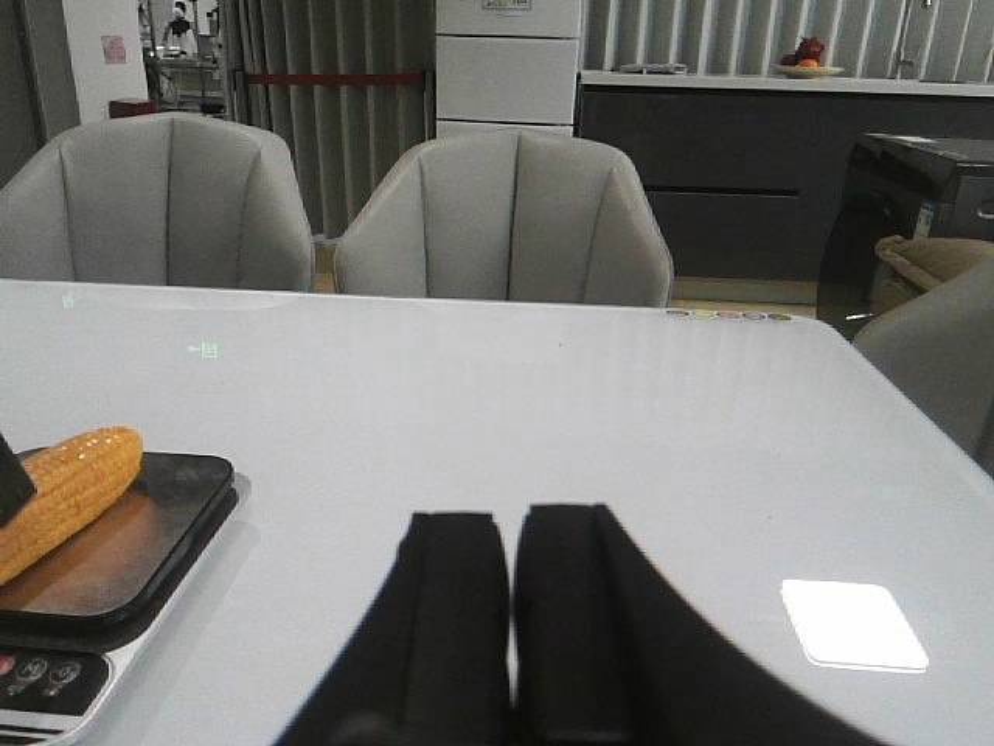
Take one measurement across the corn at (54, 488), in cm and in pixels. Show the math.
Actual size ≈ 4.4 cm
Edge pixels: (31, 456), (83, 528)
Apparent size = √((83 − 31)² + (528 − 456)²) = 89 px
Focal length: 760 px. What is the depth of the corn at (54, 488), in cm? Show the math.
Distance from the camera = focal length × actual size ÷ apparent size = 760 × 4.4 ÷ 89 = 37.6 cm
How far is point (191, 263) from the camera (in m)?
1.180
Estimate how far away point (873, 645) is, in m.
0.386
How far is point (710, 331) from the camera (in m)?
0.807
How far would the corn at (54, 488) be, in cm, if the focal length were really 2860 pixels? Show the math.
Distance from the camera = focal length × actual size ÷ apparent size = 2860 × 4.4 ÷ 89 = 141.4 cm
